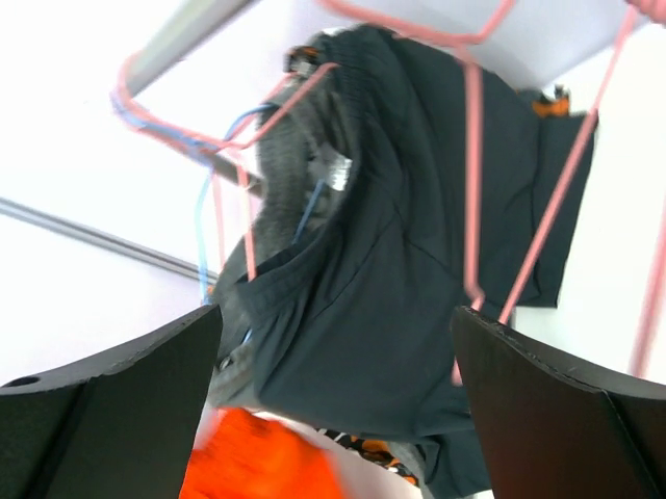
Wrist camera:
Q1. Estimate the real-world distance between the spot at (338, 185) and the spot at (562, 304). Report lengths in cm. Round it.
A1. 33 cm

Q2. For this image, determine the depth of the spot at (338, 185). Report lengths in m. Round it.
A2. 0.40 m

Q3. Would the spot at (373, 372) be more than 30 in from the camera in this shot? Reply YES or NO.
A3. NO

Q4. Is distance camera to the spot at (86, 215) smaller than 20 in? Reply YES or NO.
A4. NO

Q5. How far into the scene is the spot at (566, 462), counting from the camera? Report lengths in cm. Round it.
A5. 7 cm

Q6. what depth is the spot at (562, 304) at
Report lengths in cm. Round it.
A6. 51 cm

